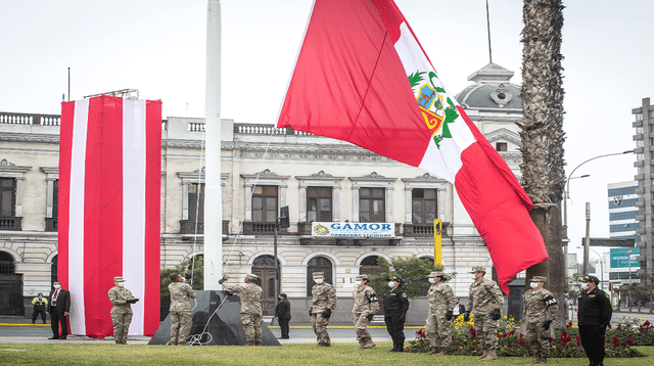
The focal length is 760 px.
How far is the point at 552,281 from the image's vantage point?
1407cm

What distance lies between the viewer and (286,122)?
505 inches

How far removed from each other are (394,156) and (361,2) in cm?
273

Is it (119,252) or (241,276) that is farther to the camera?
(241,276)

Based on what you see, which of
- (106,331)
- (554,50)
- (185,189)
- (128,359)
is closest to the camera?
(128,359)

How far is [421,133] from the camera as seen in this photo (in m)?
12.5

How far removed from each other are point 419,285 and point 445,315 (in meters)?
20.9

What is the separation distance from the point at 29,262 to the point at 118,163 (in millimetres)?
18218

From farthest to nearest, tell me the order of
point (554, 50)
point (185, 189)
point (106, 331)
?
1. point (185, 189)
2. point (106, 331)
3. point (554, 50)

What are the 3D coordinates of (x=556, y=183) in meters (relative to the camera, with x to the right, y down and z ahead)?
(4.27, 0.01, 14.20)

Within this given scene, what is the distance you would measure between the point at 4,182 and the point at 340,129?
2724 centimetres

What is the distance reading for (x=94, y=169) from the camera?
62.2 ft

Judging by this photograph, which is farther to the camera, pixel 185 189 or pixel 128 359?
pixel 185 189

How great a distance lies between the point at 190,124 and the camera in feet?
123

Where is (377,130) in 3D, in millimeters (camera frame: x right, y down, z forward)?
(839, -873, 12648)

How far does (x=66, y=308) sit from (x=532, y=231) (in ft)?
38.4

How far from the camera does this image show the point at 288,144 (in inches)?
1508

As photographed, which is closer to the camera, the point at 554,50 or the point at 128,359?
the point at 128,359

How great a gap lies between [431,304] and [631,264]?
61.9m

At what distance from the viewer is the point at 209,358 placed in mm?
11523

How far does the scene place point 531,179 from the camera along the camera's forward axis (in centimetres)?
1427

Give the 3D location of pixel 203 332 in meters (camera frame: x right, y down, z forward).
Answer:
(-2.43, 2.96, 15.07)

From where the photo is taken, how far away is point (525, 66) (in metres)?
14.5
